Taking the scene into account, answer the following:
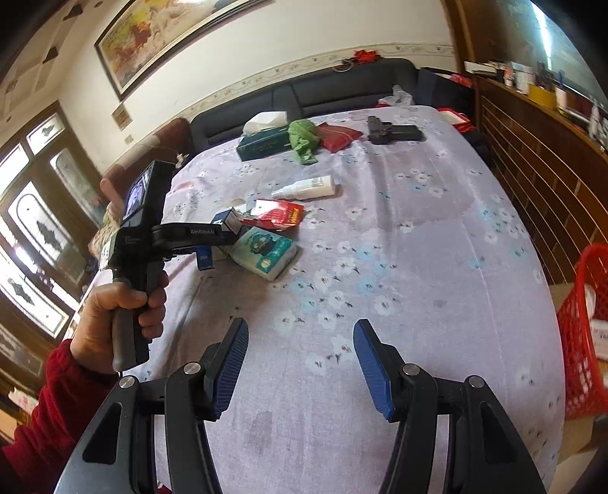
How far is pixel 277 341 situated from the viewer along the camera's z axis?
21.5 cm

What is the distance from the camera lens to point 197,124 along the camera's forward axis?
5.187ft

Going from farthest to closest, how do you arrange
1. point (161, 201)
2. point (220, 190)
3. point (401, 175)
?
point (220, 190), point (401, 175), point (161, 201)

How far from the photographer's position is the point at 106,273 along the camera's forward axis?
44.3 cm

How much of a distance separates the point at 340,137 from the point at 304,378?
1.471 feet

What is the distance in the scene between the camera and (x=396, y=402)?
0.204 feet

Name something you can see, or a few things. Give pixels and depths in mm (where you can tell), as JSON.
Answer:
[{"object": "dark sofa", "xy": [342, 87], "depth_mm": 1139}, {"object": "lilac flowered tablecloth", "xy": [418, 266], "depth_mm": 216}, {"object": "carton", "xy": [228, 220], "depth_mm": 316}, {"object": "red mesh basket", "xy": [585, 334]}]

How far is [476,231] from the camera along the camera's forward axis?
0.21 m

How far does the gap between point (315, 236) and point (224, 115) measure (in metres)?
1.71

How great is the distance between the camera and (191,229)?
215mm

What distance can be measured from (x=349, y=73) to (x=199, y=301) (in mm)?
1523

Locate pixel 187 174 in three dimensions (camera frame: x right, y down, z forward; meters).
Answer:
(-0.373, -0.293, 0.675)

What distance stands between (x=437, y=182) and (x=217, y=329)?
35.7 centimetres

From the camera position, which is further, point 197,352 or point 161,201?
point 197,352

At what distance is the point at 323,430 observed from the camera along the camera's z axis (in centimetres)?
14.9

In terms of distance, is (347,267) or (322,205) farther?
(322,205)

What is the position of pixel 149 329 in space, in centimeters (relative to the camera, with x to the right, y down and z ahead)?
(-15.2, 6.8, 19.4)

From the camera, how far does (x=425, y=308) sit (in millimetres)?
187
